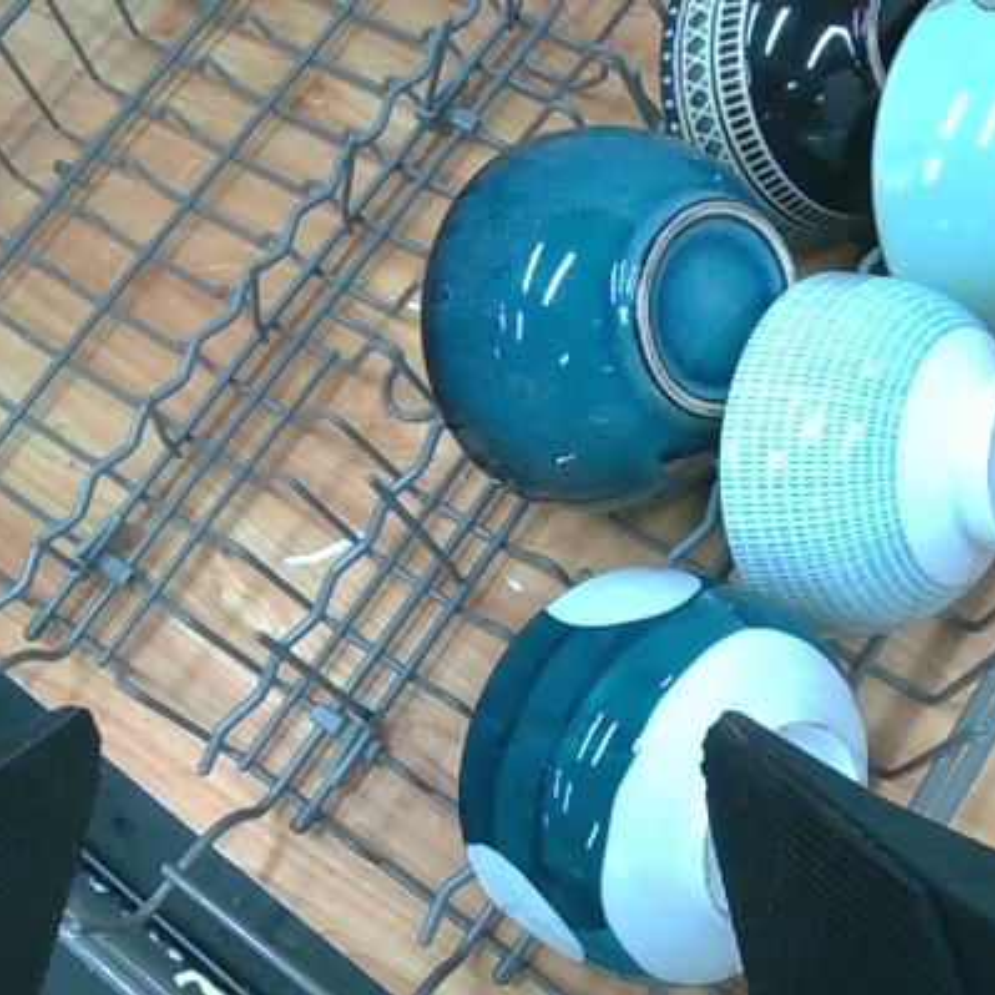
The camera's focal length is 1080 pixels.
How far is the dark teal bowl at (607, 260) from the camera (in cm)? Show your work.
Real size ≈ 11.1 cm
Edges: (513, 489), (668, 137)
Apparent size = √((668 - 513)² + (489 - 137)²) = 385 px
Distance = focal length × real size / apparent size = 1080 × 11.1 / 385 = 31.1 cm
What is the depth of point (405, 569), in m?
0.390
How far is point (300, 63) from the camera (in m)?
0.472
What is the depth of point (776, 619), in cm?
27.4
